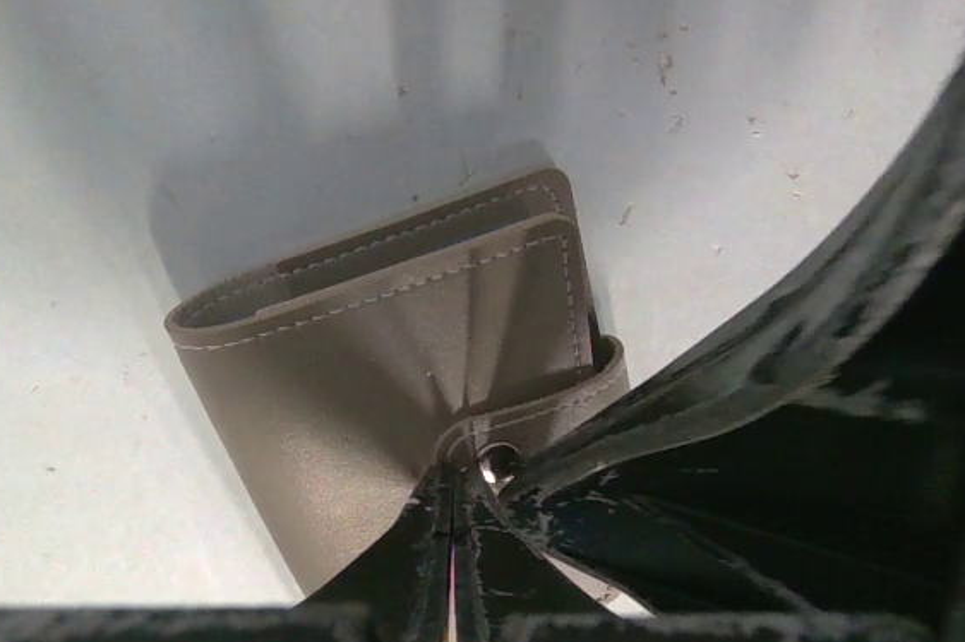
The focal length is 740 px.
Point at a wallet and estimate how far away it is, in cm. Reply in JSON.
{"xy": [400, 351], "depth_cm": 13.4}
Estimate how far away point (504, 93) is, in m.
0.134
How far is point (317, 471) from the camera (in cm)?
14.2
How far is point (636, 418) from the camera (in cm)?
11.3
